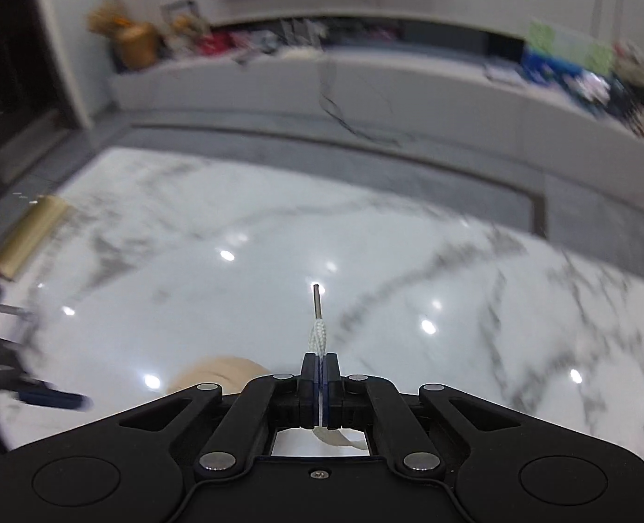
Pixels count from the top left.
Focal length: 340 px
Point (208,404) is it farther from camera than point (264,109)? No
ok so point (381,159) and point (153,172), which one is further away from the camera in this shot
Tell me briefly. Point (381,159) lies farther out.
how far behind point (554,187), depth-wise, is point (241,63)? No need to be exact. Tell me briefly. 41 centimeters farther.
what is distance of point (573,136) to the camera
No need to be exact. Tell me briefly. 104 centimeters from the camera.
